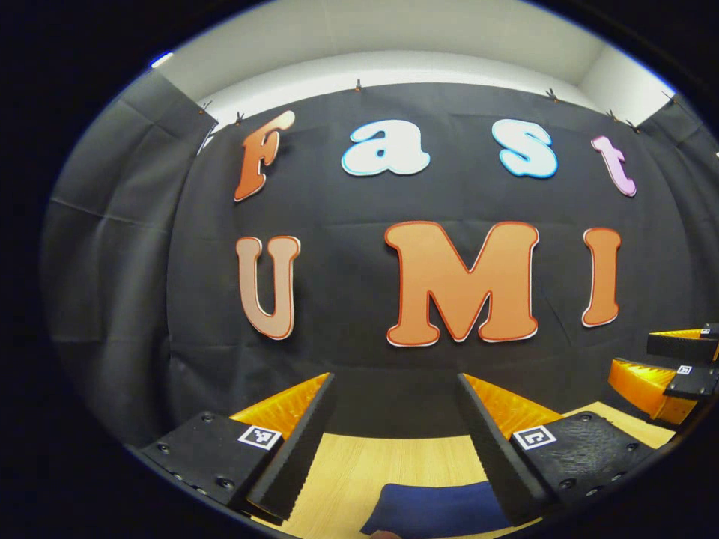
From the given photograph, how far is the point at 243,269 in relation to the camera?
0.653m

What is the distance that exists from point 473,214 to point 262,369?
0.750 m

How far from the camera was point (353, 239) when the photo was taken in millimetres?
579

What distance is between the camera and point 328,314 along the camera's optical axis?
587mm

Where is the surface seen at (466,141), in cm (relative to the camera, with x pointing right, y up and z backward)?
(26.7, 39.1, -50.6)

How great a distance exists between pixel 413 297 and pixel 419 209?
0.772 feet

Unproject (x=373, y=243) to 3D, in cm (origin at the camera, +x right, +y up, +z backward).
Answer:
(3.2, 7.0, -56.6)

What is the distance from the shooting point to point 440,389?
51.3 centimetres

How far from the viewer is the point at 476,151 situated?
0.500 m

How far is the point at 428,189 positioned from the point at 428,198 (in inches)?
1.07

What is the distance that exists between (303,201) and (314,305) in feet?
1.040

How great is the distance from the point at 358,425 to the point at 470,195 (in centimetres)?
76.3

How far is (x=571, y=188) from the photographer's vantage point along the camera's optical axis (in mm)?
431

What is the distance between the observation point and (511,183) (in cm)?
47.8

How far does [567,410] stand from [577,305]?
1.415 ft

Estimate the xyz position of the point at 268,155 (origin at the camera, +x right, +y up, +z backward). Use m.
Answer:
(-0.311, 0.416, -0.661)

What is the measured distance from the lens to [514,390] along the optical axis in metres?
0.466

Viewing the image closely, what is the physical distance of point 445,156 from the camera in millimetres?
523
